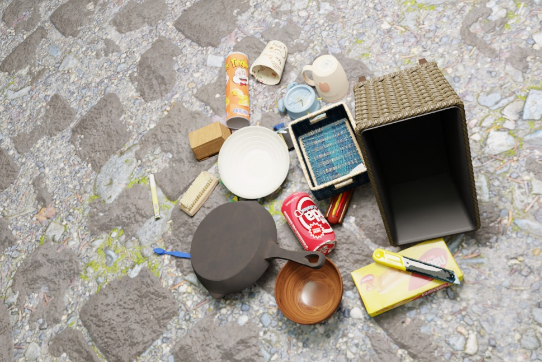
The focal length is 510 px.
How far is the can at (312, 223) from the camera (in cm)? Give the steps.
Edges: (290, 194), (327, 254)
Physical size across the view ≈ 15.7 cm
Apparent size = √((327 − 290)² + (254 − 194)²) = 70 px
Distance = focal length × physical size / apparent size = 510 × 15.7 / 70 = 114.4 cm
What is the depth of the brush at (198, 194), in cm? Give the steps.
Edges: (212, 174), (184, 211)
Physical size across the view ≈ 12.0 cm
Apparent size = √((212 − 184)² + (211 − 174)²) = 46 px
Distance = focal length × physical size / apparent size = 510 × 12.0 / 46 = 133.0 cm
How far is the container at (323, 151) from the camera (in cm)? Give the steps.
Edges: (315, 111), (344, 191)
Physical size across the view ≈ 19.2 cm
Apparent size = √((344 − 315)² + (191 − 111)²) = 85 px
Distance = focal length × physical size / apparent size = 510 × 19.2 / 85 = 115.2 cm
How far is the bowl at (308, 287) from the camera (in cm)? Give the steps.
Edges: (274, 291), (343, 291)
Physical size across the view ≈ 14.4 cm
Apparent size = 343 − 274 = 69 px
Distance = focal length × physical size / apparent size = 510 × 14.4 / 69 = 106.4 cm
